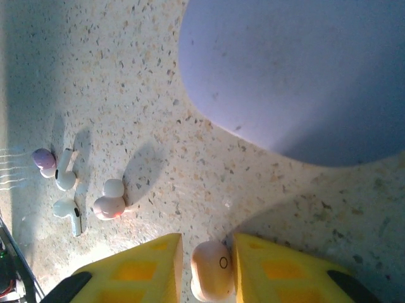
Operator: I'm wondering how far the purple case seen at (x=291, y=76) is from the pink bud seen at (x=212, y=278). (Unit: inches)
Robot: 3.0 inches
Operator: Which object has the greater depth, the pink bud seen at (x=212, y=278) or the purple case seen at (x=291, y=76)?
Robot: the pink bud
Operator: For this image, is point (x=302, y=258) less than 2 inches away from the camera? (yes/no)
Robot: no
